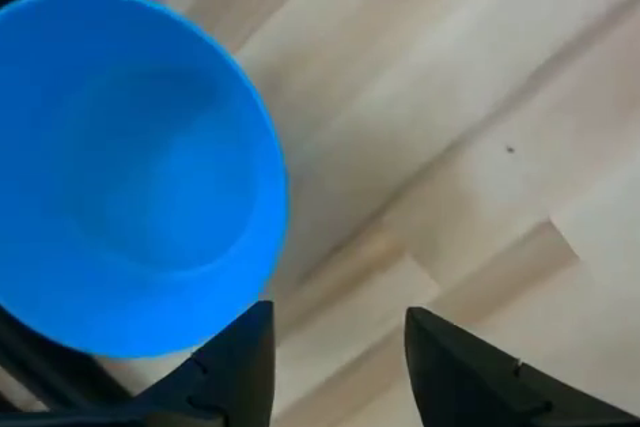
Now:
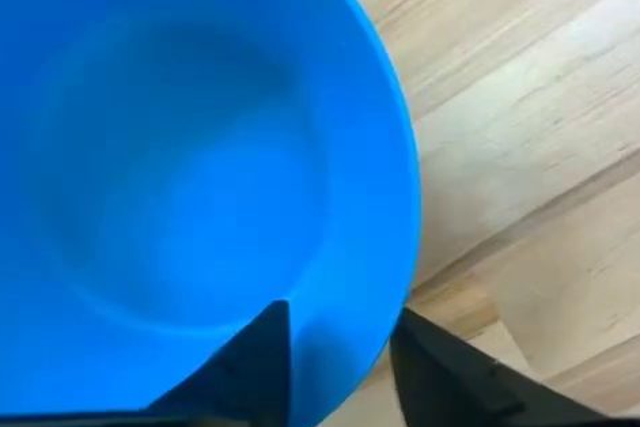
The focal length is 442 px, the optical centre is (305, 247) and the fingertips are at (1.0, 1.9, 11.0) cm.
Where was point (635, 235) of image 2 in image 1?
[486, 182]
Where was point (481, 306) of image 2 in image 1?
[394, 243]
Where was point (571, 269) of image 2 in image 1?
[450, 209]
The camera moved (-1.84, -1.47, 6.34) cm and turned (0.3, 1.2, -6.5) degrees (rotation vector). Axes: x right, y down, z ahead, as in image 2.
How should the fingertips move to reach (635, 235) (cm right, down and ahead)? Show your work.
In image 1: (486, 182)
Lens distortion: small
Corrected for the turn = (486, 182) rotated by (-0.3, -1.2, 6.5) degrees = (481, 205)
Shift in x = 481 - 635 = -154 px
Pixels from centre = 481 - 305 = 176 px
Depth = (focal length · move right - pixels from centre · move ahead) / shift = (442 · (-1.84) - 176 · 6.34) / (-154) = (-813.28 - 1115.84) / (-154) = -1929.12 / (-154) = 12.5 cm
Right of the camera ≈ 9.5 cm
Down from the camera ≈ -0.3 cm
Offset = (right, down, depth) - fingertips = (9.5, -0.3, 12.5) - (1.0, 1.9, 11.0) = (8.5, -2.2, 1.5) cm
Is that point where the fingertips would close? no
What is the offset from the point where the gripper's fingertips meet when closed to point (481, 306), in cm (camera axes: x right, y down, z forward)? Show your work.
In image 1: (394, 243)
Lens distortion: small
Corrected for the turn = (394, 243) rotated by (-0.3, -1.2, 6.5) degrees = (384, 255)
Shift in x = 384 - 481 = -97 px
Pixels from centre = 384 - 305 = 79 px
Depth = (focal length · move right - pixels from centre · move ahead) / shift = (442 · (-1.84) - 79 · 6.34) / (-97) = (-813.28 - 500.86) / (-97) = -1314.14 / (-97) = 13.5 cm
Right of the camera = (x - centre x) · depth / focal length = (481 - 305) · 13.5 / 442 = 5.4 cm
Down from the camera = (y - centre y) · depth / focal length = (306 - 247) · 13.5 / 442 = 1.8 cm
Offset = (right, down, depth) - fingertips = (5.4, 1.8, 13.5) - (1.0, 1.9, 11.0) = (4.4, -0.1, 2.5) cm
Is that point where the fingertips would close? no
